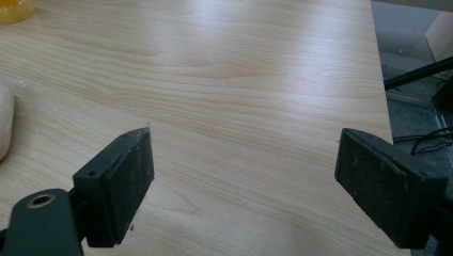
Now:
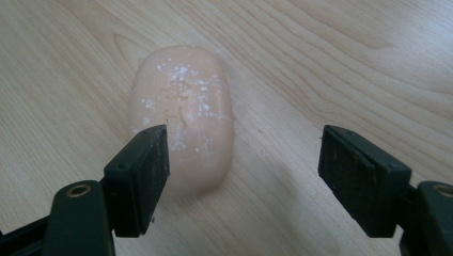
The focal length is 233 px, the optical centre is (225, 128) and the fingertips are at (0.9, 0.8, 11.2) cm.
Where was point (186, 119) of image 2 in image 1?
out of view
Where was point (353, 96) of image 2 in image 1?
[135, 81]
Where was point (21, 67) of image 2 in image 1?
out of view
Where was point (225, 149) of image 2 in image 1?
out of view
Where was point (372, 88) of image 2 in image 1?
[150, 74]
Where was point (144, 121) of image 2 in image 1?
out of view
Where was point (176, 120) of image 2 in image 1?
out of view
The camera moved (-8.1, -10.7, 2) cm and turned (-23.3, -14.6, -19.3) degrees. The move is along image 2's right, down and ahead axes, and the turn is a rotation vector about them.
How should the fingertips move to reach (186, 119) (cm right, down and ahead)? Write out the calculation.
Match in image 1: out of view, so can't triangulate
Depth ≈ 11.8 cm
Right of the camera = (x - centre x) × depth / focal length = (186 - 225) × 11.8 / 233 = -2.0 cm
Down from the camera = (y - centre y) × depth / focal length = (119 - 128) × 11.8 / 233 = -0.5 cm
Offset = (right, down, depth) - fingertips = (-2.0, -0.5, 11.8) - (0.9, 0.8, 11.2) = (-2.9, -1.3, 0.6) cm
Between the fingers? maybe
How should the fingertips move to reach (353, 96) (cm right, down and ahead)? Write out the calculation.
Match in image 1: (135, 81)
Lens distortion: small
Without the rotation = (135, 81) rotated by (23.3, 14.6, 19.3) degrees = (227, -49)
Disparity in y = -49 - 96 = -145 px
Pixels from centre = -49 - 128 = -177 px
Depth = (focal length × move down - pixels from centre × move ahead) / disparity = (233 × (-10.7) - (-177) × 2) / (-145) = (-2493.1 - (-354)) / (-145) = -2139.1 / (-145) = 14.8 cm
Right of the camera = (x - centre x) × depth / focal length = (353 - 225) × 14.8 / 233 = 8.1 cm
Down from the camera = (y - centre y) × depth / focal length = (96 - 128) × 14.8 / 233 = -2.0 cm
Offset = (right, down, depth) - fingertips = (8.1, -2.0, 14.8) - (0.9, 0.8, 11.2) = (7.2, -2.8, 3.6) cm
Between the fingers? no
